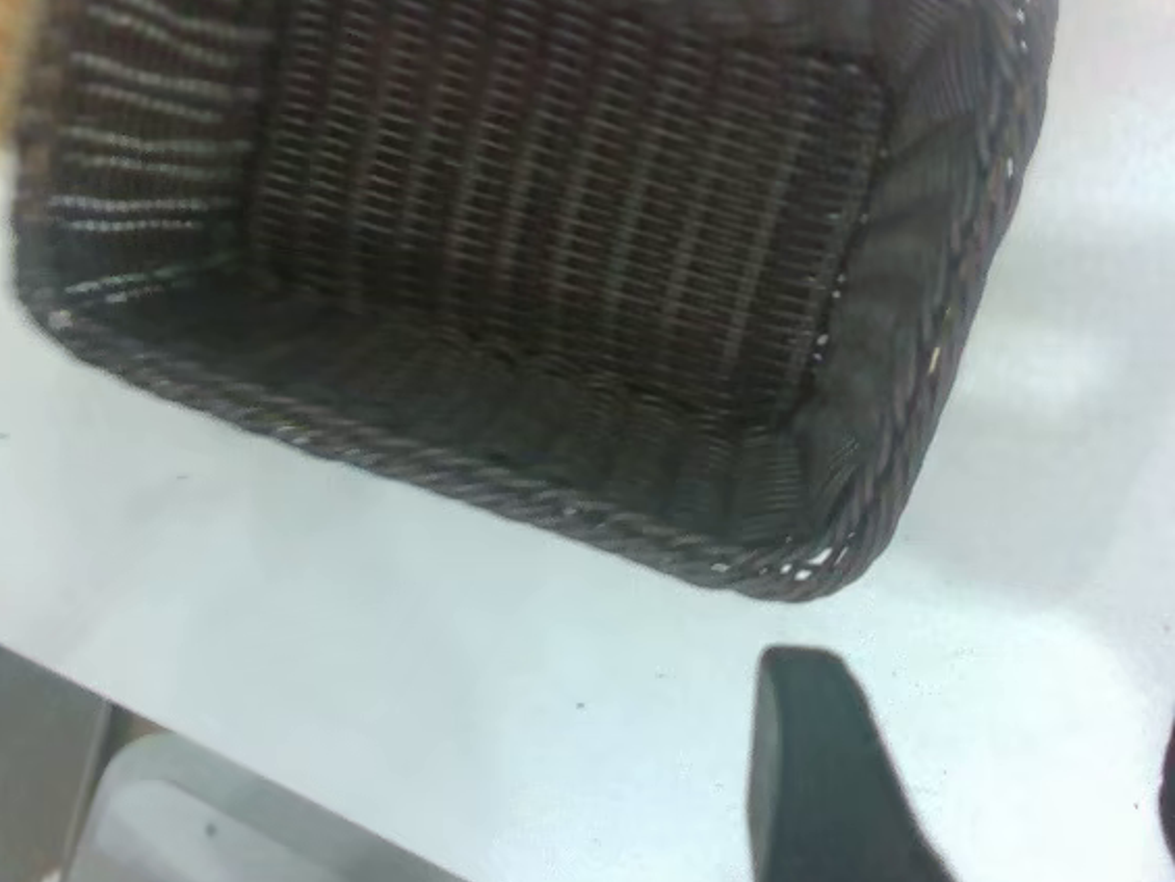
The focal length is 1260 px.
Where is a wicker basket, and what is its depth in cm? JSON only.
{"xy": [531, 250], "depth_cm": 45.5}
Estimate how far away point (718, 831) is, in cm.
46.7
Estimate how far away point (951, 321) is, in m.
0.323
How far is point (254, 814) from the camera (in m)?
0.843
